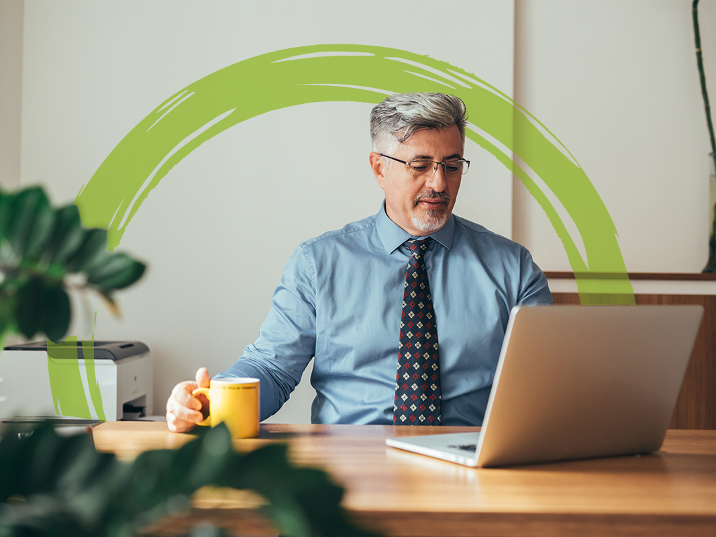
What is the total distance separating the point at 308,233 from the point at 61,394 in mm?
1241

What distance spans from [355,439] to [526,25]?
2426 mm

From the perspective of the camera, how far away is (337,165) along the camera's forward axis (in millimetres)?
2908

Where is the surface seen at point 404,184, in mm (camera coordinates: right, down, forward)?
(141, -253, 1915)

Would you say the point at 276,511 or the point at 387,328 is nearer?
the point at 276,511

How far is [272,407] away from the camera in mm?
1653

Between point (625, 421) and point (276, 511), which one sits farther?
point (625, 421)

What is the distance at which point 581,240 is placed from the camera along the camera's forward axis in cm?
292

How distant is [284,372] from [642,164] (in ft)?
6.90

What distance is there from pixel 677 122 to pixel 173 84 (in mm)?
2360

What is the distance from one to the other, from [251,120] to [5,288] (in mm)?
2734

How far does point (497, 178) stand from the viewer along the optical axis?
2.88 metres

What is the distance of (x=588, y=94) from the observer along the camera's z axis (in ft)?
9.68

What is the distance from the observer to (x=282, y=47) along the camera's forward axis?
290 centimetres

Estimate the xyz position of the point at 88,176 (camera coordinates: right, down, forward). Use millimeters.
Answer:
(-1230, -419, 2928)

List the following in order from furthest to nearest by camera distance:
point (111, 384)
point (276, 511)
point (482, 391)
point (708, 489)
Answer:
point (111, 384) > point (482, 391) > point (708, 489) > point (276, 511)

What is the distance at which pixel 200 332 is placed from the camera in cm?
292

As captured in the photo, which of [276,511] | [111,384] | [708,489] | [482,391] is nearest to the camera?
[276,511]

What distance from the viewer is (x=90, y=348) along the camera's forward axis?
2580 millimetres

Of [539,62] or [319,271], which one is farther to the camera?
[539,62]

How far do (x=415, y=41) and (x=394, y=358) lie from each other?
171 cm

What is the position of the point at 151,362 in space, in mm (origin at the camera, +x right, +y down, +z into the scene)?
(-934, 423, 2887)

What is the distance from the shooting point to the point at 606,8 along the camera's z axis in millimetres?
2937
